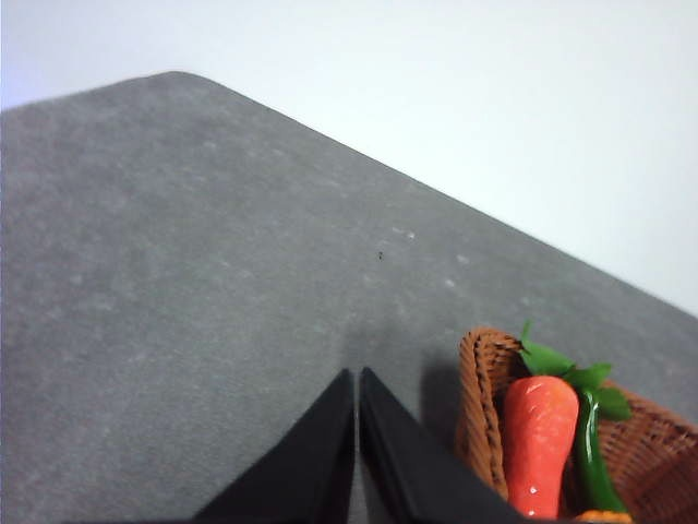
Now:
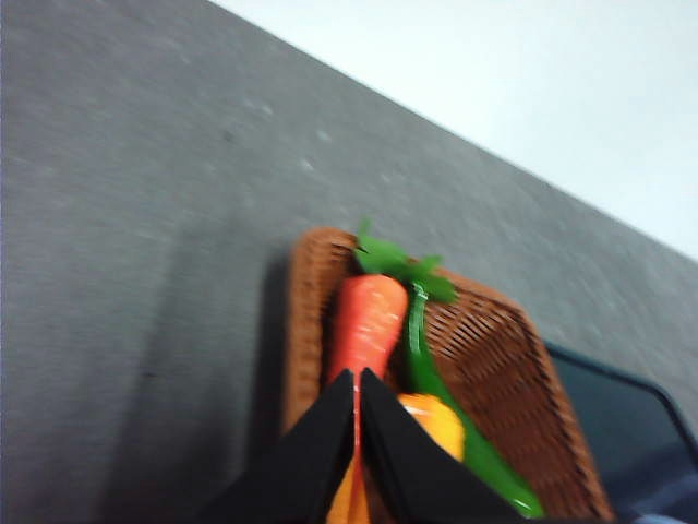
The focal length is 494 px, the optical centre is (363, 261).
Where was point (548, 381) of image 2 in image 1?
out of view
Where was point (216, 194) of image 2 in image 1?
[374, 302]
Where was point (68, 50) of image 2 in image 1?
[258, 186]
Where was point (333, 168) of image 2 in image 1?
[474, 287]
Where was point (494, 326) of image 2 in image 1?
[676, 455]
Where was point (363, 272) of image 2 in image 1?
[530, 374]
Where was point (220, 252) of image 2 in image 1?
[381, 353]
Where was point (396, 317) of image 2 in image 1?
[571, 421]
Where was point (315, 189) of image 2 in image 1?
[460, 304]
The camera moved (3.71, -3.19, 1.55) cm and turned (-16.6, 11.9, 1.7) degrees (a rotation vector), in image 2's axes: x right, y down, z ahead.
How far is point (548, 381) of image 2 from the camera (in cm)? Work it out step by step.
Same point in image 1: out of view, so can't triangulate
Depth by eye ≈ 33.6 cm
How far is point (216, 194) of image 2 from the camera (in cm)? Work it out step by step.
Same point in image 1: (374, 302)
Lens distortion: small
Without the rotation = (374, 302) rotated by (16.6, -11.9, -1.7) degrees = (268, 157)
Disparity in x = 268 - 216 = 52 px
Pixels from centre = 268 - 363 = -95 px
Depth = (focal length · move right - pixels from centre · move ahead) / disparity = (494 · 3.71 - (-95) · 1.55) / 52 = (1832.74 - (-147.25)) / 52 = 1979.99 / 52 = 38.1 cm
